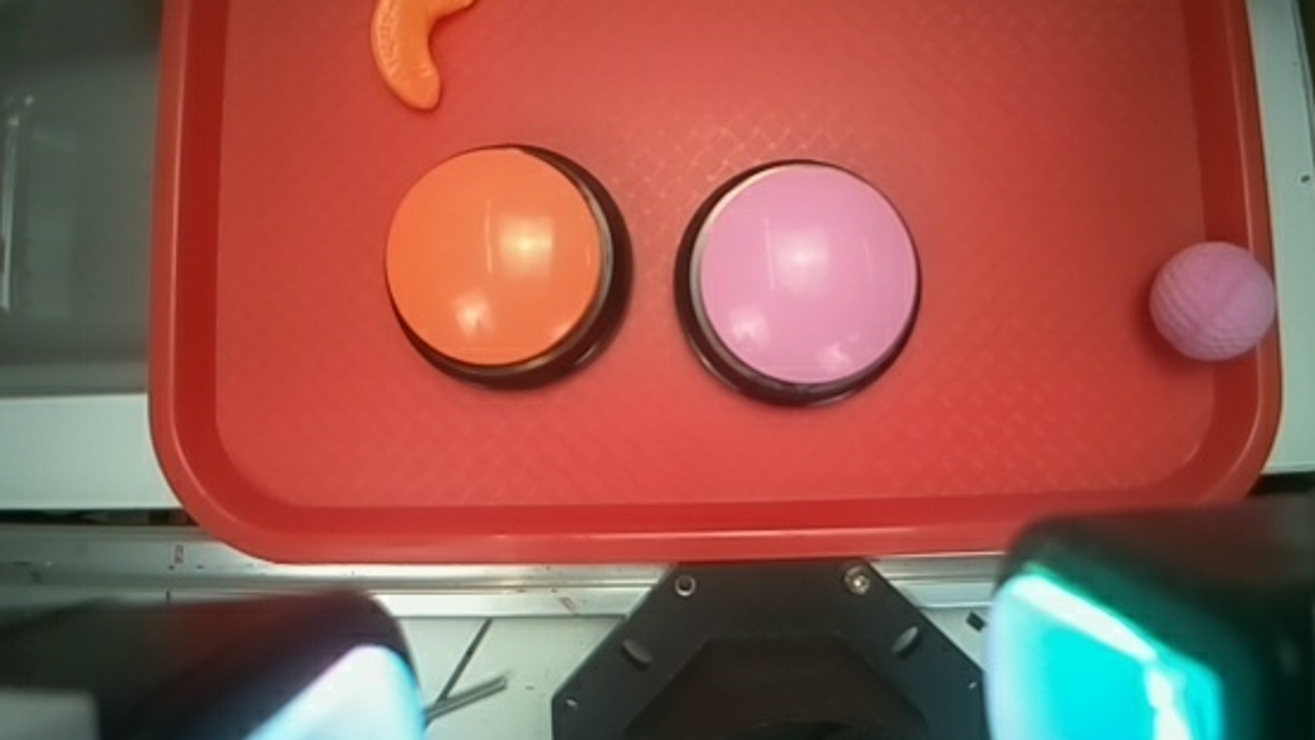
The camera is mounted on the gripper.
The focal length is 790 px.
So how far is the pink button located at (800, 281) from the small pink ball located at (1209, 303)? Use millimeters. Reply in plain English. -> Measured in 3D, the distance from the pink button located at (800, 281) to the small pink ball located at (1209, 303) is 142 millimetres.
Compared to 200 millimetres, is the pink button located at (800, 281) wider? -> no
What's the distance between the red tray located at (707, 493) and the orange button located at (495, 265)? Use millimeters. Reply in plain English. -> The Euclidean distance from the red tray located at (707, 493) to the orange button located at (495, 265) measures 111 millimetres.
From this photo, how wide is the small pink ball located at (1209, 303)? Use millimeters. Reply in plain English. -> The span of the small pink ball located at (1209, 303) from edge to edge is 42 millimetres.
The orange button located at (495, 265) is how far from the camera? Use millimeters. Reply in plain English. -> The distance between the camera and the orange button located at (495, 265) comes out to 258 millimetres.
